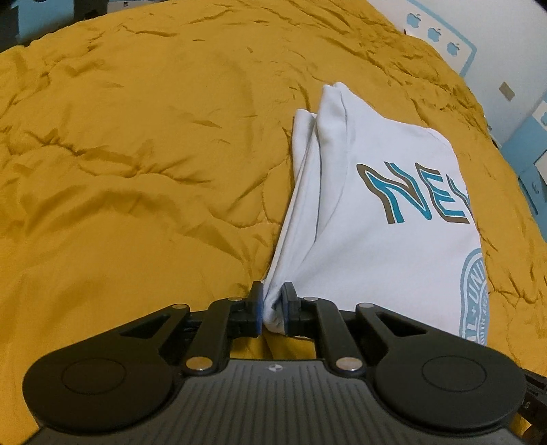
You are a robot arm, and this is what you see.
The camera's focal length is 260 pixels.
Is the T-shirt at column 359, row 219 less than 10 centimeters out from the lens?
Answer:
No.
Estimate the distance between the camera and the spot at pixel column 104, row 191. Use a full sentence.
Answer:
The range from the camera to the spot at pixel column 104, row 191 is 13.8 centimeters.
which is deeper the spot at pixel column 142, row 29 or the spot at pixel column 396, row 59
Use a full sentence.
Answer:
Of the pair the spot at pixel column 142, row 29 and the spot at pixel column 396, row 59, the one farther out is the spot at pixel column 396, row 59.
